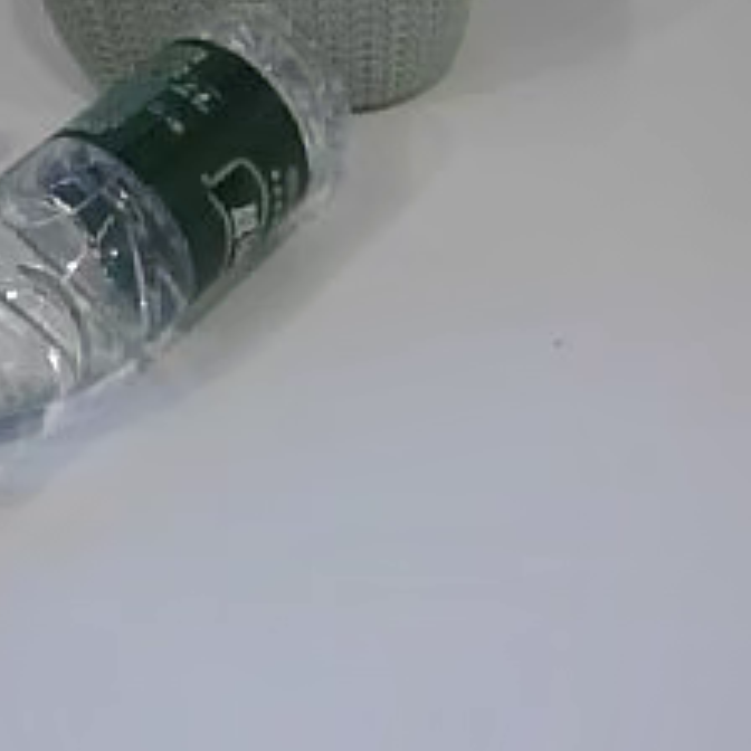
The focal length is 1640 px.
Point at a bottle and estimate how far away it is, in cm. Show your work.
Location: (139, 216)
Opposite edges: (9, 168), (163, 344)
Apparent size = √((163 - 9)² + (344 - 168)²) = 234 px
True size ≈ 6.1 cm
Distance from the camera = focal length · true size / apparent size = 1640 · 6.1 / 234 = 42.8 cm
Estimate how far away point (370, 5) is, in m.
0.50
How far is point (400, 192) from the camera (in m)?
0.51
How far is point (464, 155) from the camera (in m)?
0.52
